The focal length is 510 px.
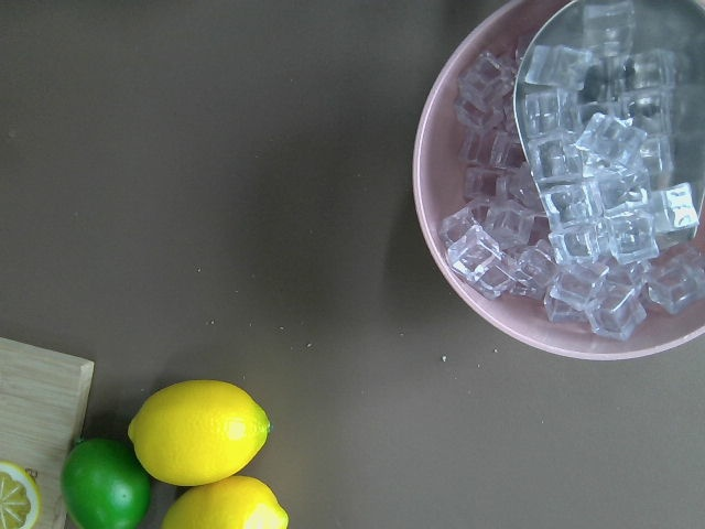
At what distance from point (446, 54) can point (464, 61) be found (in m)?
0.091

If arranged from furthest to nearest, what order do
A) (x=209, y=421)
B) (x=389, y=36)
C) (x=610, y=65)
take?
(x=389, y=36) → (x=209, y=421) → (x=610, y=65)

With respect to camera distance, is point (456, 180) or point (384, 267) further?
point (384, 267)

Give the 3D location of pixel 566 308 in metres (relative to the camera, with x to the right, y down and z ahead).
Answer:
(0.123, 0.026, 0.295)

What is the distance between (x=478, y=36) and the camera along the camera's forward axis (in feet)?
0.874

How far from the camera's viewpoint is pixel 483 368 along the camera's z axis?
37.0 cm

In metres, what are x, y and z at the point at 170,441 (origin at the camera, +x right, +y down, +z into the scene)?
(-0.116, 0.113, 0.322)

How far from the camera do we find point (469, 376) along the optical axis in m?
0.371

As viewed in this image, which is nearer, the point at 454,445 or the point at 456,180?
the point at 456,180

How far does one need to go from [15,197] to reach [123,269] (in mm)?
97

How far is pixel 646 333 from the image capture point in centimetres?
28.2

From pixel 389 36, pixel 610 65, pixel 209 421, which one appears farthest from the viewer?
pixel 389 36

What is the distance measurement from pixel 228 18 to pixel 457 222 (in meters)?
0.221

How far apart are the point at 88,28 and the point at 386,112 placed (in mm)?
226

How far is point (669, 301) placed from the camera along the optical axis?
0.943ft

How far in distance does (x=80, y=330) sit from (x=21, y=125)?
0.519 ft

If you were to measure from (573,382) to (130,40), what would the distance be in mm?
406

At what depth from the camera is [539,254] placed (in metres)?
0.301

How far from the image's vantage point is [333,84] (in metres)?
0.365

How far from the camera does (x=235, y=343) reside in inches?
14.85

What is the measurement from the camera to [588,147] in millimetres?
272

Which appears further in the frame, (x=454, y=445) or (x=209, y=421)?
(x=454, y=445)

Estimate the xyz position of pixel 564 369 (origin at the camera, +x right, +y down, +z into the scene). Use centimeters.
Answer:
(15.2, 7.7, 36.8)
